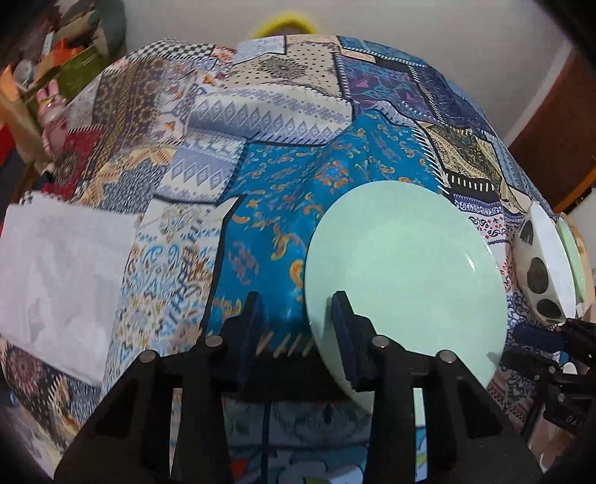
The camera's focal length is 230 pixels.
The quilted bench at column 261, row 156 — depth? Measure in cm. 26 centimeters
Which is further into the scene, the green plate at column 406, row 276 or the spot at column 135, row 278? the spot at column 135, row 278
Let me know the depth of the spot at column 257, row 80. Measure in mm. 314 millimeters
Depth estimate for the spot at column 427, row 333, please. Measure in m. 0.12 meters
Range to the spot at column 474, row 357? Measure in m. 0.11 meters
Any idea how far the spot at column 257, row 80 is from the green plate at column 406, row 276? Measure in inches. 15 inches
